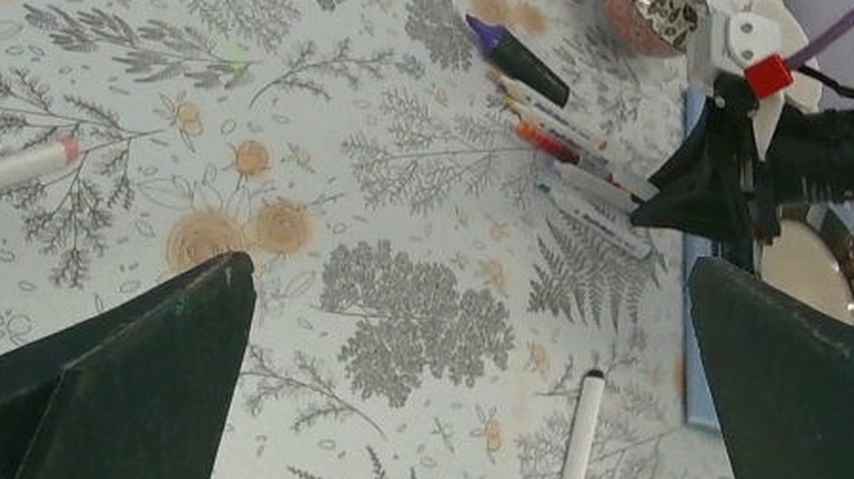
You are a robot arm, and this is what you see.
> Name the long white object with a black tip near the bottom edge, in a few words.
A marker pen
> How should I move, left or right, to get my gripper in line with the black-capped pen at column 573, row 468?
Right
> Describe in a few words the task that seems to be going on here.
Picking up or gathering markers
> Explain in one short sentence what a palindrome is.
A palindrome is a word or phrase that reads the same forwards and backwards.
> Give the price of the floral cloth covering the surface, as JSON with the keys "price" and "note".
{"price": null, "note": "can't tell from the photo"}
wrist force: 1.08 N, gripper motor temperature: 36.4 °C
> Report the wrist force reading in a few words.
1.08 N
